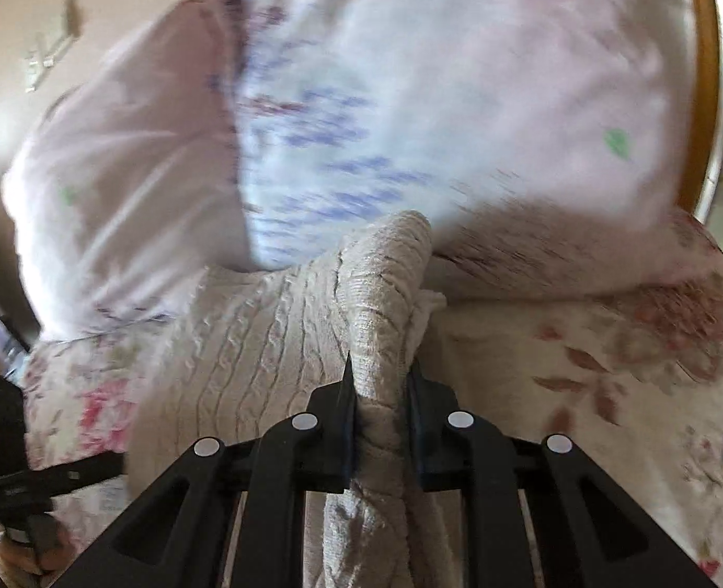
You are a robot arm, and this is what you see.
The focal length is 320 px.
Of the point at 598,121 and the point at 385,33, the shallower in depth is the point at 598,121.
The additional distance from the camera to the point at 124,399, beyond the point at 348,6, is 10.0 centimeters.
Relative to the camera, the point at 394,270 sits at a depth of 12.8 centimeters.
